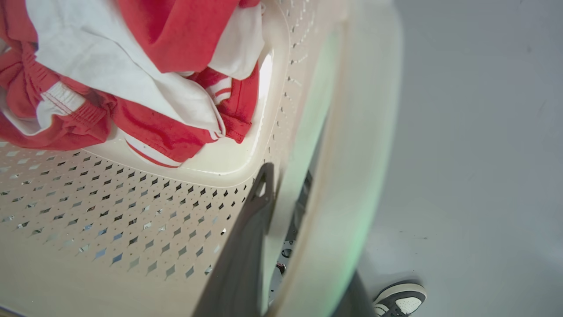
**Question:** For this image, determine the depth of the sneaker seen at <401, 300>.
**Answer:** 56.4 cm

**Question:** Tell me the distance from the viewpoint to the surface at <469, 288>.
**Answer:** 56.0 cm

**Question:** Measure the surface at <428, 81> to the sneaker seen at <401, 300>, straight line.
**Answer:** 54.9 cm

**Question:** Camera-to-surface at <417, 90> range?
**Answer:** 40.6 cm

**Question:** Where along the depth axis is the surface at <467, 137>, counting from the camera?
**Answer:** 41.8 cm

**Question:** Could you estimate how far the surface at <428, 81> is from the camera?
**Answer:** 40.0 cm

